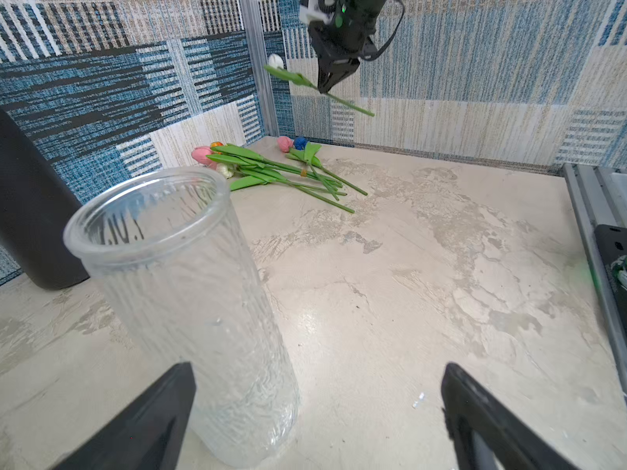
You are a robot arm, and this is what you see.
pixel (267, 255) z-depth: 15.4 inches
pixel (464, 201) camera range: 17.6 inches
real distance pixel (45, 288) to pixel (182, 449): 12.5 inches
pixel (197, 183) / pixel (70, 129) distance: 19.4 inches
pixel (70, 129) range from camera: 17.7 inches
camera depth of pixel (182, 449): 8.7 inches
